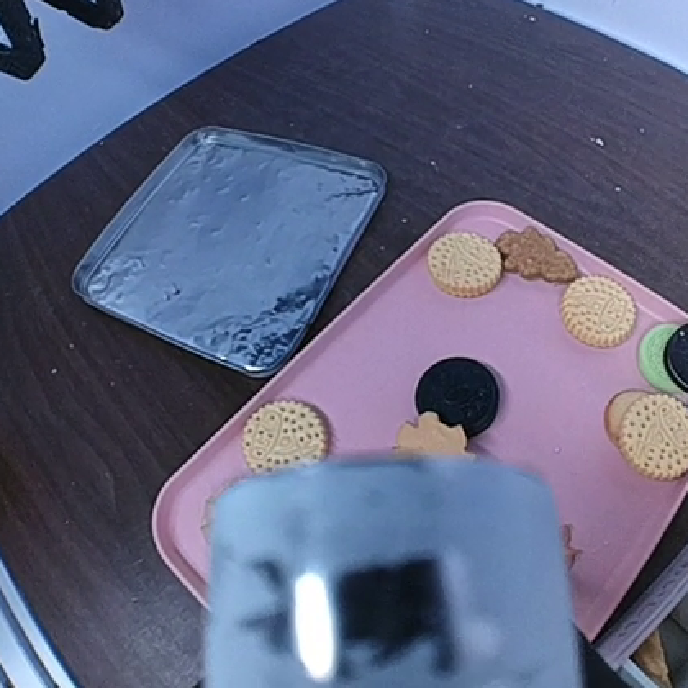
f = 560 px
Operator: lateral offset of the square foil tray at pixel (221, 258) from the gripper fingers?
(A) 5.0 inches to the left (B) 5.0 inches to the right
Robot: (A) 5.0 inches to the left
Operator: Report the distance the pink tray at pixel (361, 371) lies ahead of the fingertips along the gripper's heading.
(A) 14.0 inches (B) 5.0 inches (C) 8.4 inches
Robot: (C) 8.4 inches
Operator: Estimate the left/right move needed to align the gripper with the pink tray at pixel (361, 371).
(A) 1.0 inches to the left (B) 1.0 inches to the right
Robot: (A) 1.0 inches to the left
Operator: Is the tan cookie at pixel (597, 310) inside 14 inches of the manipulator's finger tips?
(A) Yes (B) No
Robot: (A) Yes
Operator: What depth would a depth sensor at the camera report for the square foil tray at pixel (221, 258)?
(A) 29.0 inches (B) 14.7 inches
Robot: (B) 14.7 inches
